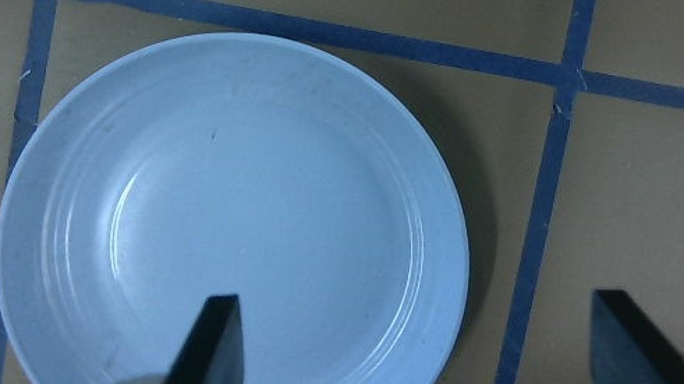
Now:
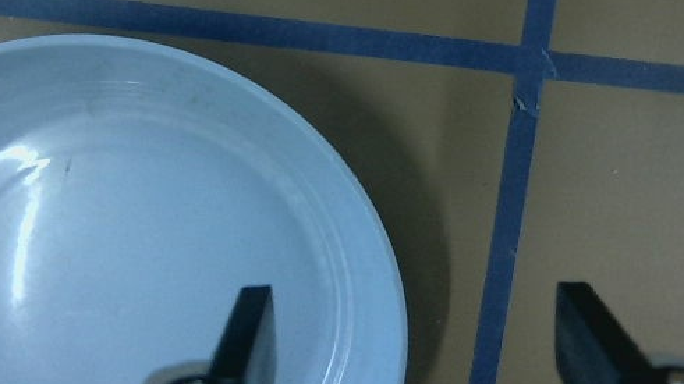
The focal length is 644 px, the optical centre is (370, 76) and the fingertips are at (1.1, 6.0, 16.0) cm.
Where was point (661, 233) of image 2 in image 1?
[660, 216]
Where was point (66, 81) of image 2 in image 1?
[220, 68]
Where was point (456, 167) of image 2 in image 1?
[506, 155]
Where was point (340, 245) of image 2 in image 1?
[417, 209]
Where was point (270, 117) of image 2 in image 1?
[375, 106]
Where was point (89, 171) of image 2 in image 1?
[228, 139]
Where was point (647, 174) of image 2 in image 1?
[651, 170]
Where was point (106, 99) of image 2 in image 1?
[247, 84]
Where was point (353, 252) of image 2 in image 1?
[427, 215]
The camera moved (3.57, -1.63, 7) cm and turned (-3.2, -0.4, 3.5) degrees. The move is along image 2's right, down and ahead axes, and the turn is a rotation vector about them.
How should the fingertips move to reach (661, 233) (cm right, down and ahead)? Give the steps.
Match in image 1: (660, 216)
Lens distortion: small
Without the rotation = (660, 216) rotated by (3.2, 0.4, -3.5) degrees = (669, 161)
Parallax in y = 161 - 233 = -72 px
Pixels from centre = 161 - 76 = 85 px
Depth = (focal length * move down - pixels from centre * move ahead) / parallax = (644 * (-1.63) - 85 * 7) / (-72) = (-1049.72 - 595) / (-72) = -1644.72 / (-72) = 22.8 cm
Right of the camera = (x - centre x) * depth / focal length = (661 - 370) * 22.8 / 644 = 10.3 cm
Down from the camera = (y - centre y) * depth / focal length = (233 - 76) * 22.8 / 644 = 5.6 cm
Offset = (right, down, depth) - fingertips = (10.3, 5.6, 22.8) - (1.1, 6.0, 16.0) = (9.2, -0.4, 6.8) cm
Is that point where the fingertips would close? no
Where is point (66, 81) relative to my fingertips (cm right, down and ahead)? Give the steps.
Match in image 1: (220, 68)
Lens distortion: small
Without the rotation = (220, 68) rotated by (3.2, 0.4, -3.5) degrees = (223, 41)
Parallax in x = 223 - 66 = 157 px
Pixels from centre = 223 - 370 = -147 px
Depth = (focal length * move right - pixels from centre * move ahead) / parallax = (644 * 3.57 - (-147) * 7) / 157 = (2299.08 - (-1029)) / 157 = 3328.08 / 157 = 21.2 cm
Right of the camera = (x - centre x) * depth / focal length = (66 - 370) * 21.2 / 644 = -10.0 cm
Down from the camera = (y - centre y) * depth / focal length = (81 - 76) * 21.2 / 644 = 0.2 cm
Offset = (right, down, depth) - fingertips = (-10.0, 0.2, 21.2) - (1.1, 6.0, 16.0) = (-11.1, -5.8, 5.2) cm
Is that point where the fingertips would close? no
